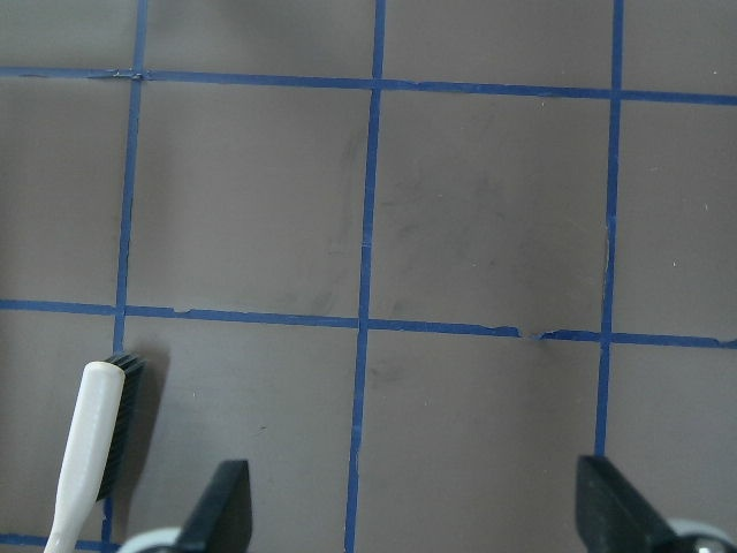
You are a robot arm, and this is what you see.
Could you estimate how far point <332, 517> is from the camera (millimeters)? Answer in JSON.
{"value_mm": 523}
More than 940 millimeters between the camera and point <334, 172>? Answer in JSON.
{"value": false}
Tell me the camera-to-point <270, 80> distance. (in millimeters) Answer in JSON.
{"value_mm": 530}
